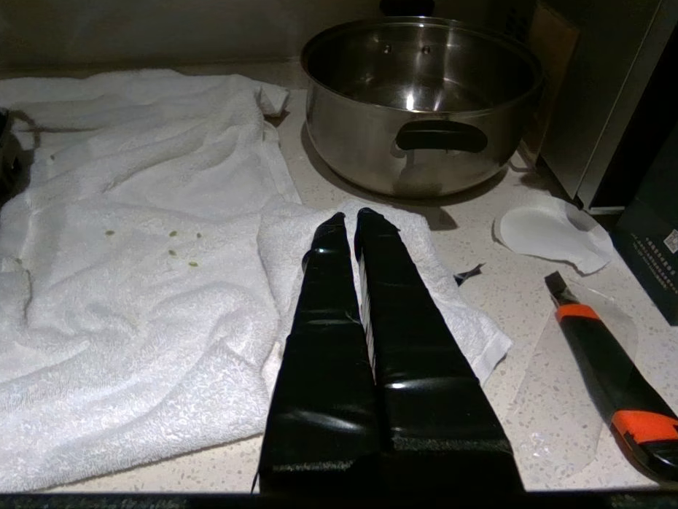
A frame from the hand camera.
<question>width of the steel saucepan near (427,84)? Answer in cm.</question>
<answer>Around 22.6 cm</answer>
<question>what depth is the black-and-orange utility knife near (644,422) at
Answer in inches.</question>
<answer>Around 12.3 in</answer>
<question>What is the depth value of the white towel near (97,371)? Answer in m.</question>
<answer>Around 0.348 m</answer>
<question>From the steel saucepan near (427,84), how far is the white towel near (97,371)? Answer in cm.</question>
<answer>Around 49.5 cm</answer>
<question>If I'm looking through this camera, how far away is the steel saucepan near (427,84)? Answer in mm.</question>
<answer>Around 600 mm</answer>
